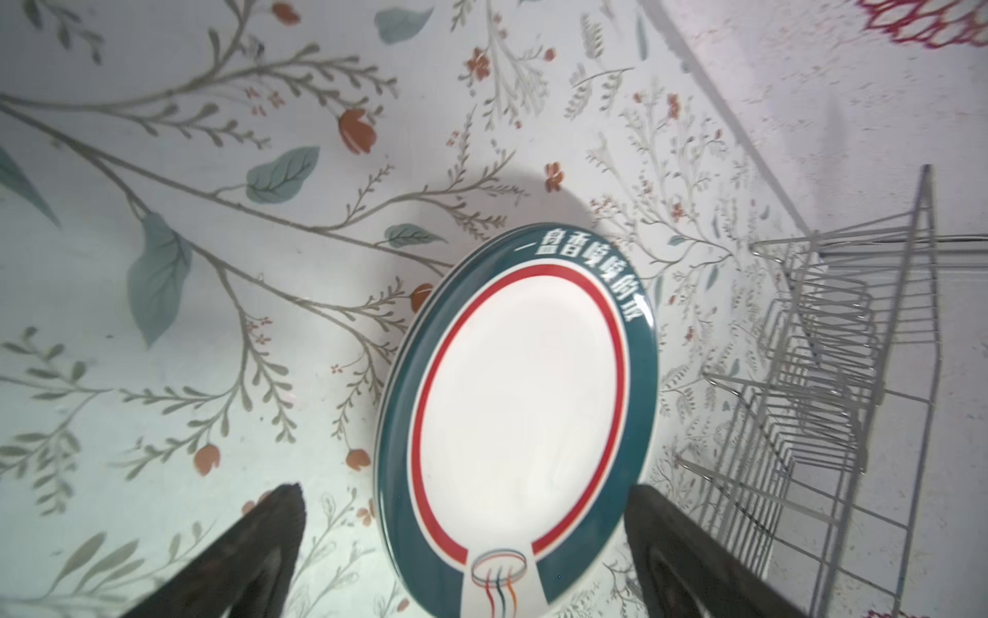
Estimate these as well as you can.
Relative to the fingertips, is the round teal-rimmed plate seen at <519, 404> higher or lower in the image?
higher
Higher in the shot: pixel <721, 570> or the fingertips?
the fingertips
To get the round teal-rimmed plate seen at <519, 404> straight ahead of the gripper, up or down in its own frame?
down
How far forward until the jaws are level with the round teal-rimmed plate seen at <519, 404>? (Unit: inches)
3.9
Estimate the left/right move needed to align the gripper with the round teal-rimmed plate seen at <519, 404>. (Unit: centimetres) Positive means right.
3.5
